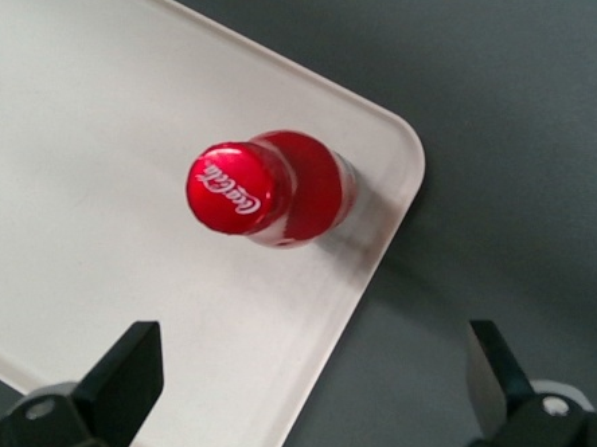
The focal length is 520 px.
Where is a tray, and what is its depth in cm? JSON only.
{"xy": [67, 91], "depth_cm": 35.3}
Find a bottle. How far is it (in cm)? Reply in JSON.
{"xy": [279, 189], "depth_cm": 19.1}
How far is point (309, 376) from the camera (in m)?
0.326
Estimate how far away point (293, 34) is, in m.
0.346
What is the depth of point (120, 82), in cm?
35.1
